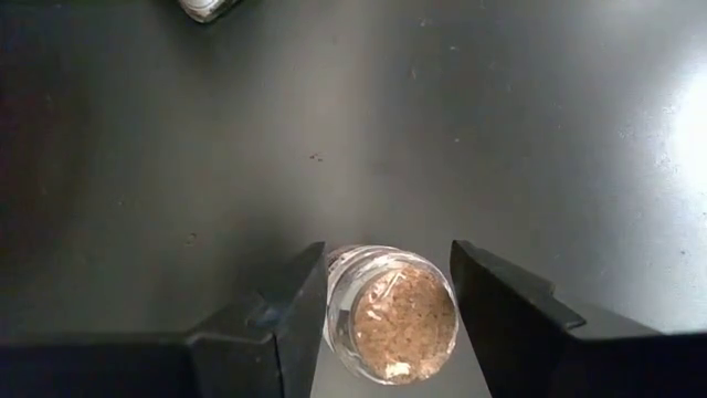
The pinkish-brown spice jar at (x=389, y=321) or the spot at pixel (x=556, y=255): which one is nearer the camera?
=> pinkish-brown spice jar at (x=389, y=321)
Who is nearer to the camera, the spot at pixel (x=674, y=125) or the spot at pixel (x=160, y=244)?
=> spot at pixel (x=160, y=244)
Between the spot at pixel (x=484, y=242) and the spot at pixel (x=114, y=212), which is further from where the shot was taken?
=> spot at pixel (x=484, y=242)
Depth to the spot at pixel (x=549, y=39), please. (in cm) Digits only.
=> 21.5
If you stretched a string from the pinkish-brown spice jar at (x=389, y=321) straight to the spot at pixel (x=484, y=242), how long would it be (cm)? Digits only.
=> 10.6
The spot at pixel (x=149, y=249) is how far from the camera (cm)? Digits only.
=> 14.9
